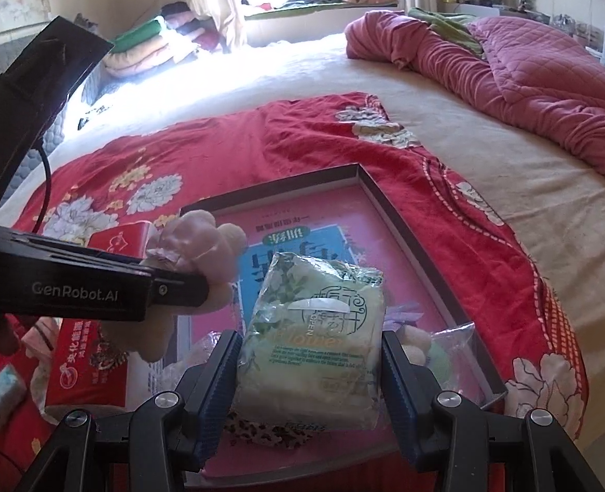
Query: The green tissue pack located at (318, 341) or the box located at (401, 221), farther from camera? Answer in a sentence.
Result: I think the box.
Query: I'd like the distance from the camera to pixel (487, 372). Tell me briefly.
Result: 17.7 centimeters, roughly.
Query: Given pixel (302, 66) and pixel (51, 278), return the one closer to the camera. Tell me briefly.
Result: Pixel (51, 278), by the look of it.
Query: how far apart pixel (487, 372) and the green tissue pack located at (318, 341)
Answer in a sentence.
Result: I'd say 14.8 centimeters.
